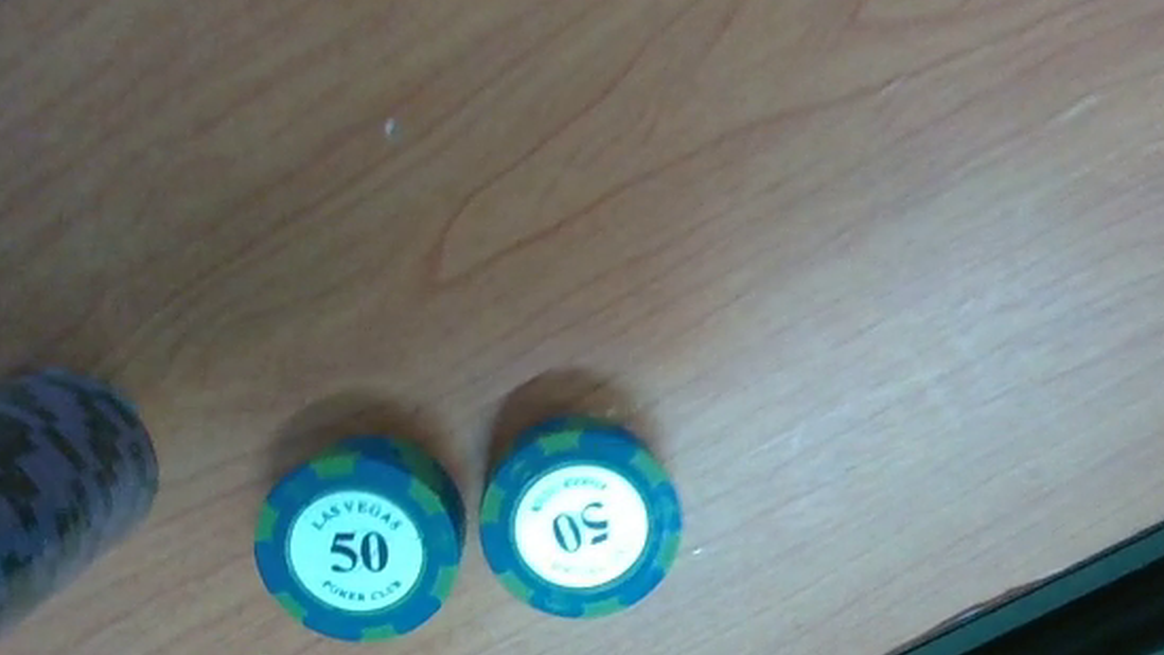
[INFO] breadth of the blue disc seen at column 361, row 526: 0.040 m
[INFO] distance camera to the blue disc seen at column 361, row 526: 0.161 m
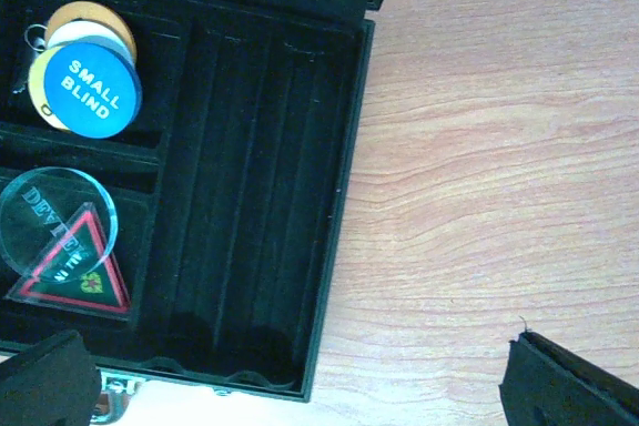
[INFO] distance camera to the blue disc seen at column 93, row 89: 0.212 m
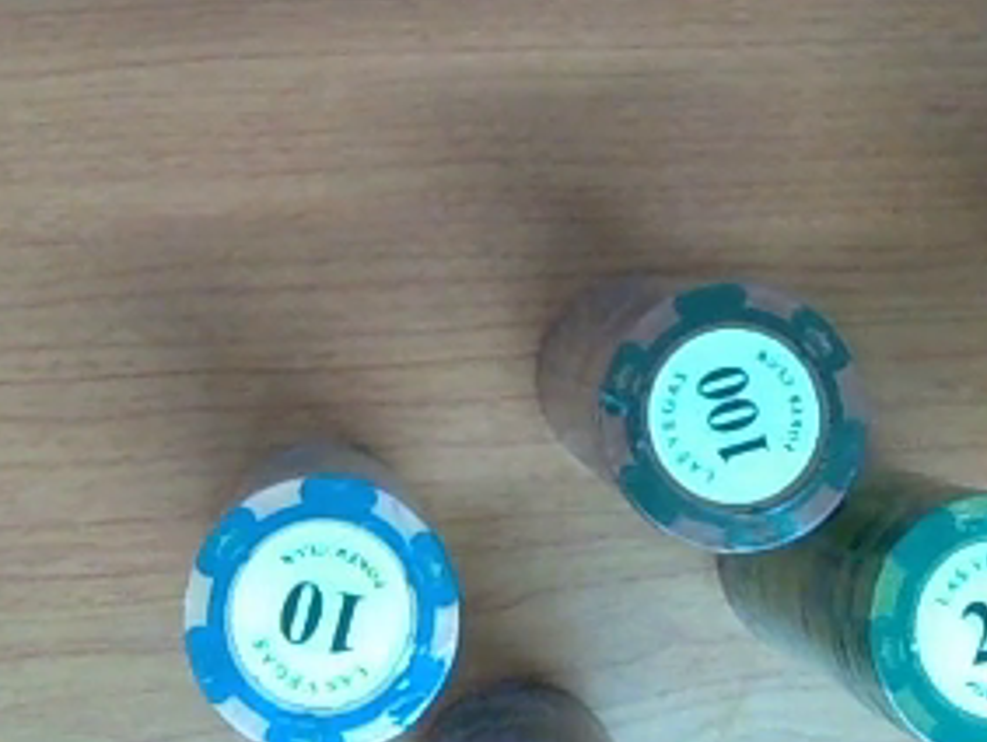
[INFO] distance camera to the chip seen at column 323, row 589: 0.196 m
